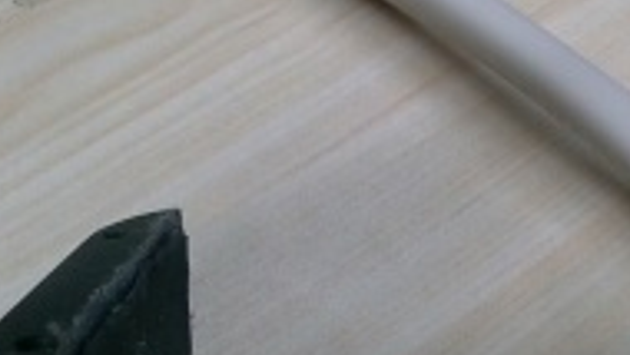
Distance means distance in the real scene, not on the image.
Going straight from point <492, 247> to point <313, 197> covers 37 mm.
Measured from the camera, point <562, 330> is 131 mm away.
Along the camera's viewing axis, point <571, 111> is 144 mm out.
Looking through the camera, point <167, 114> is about 158 mm away.
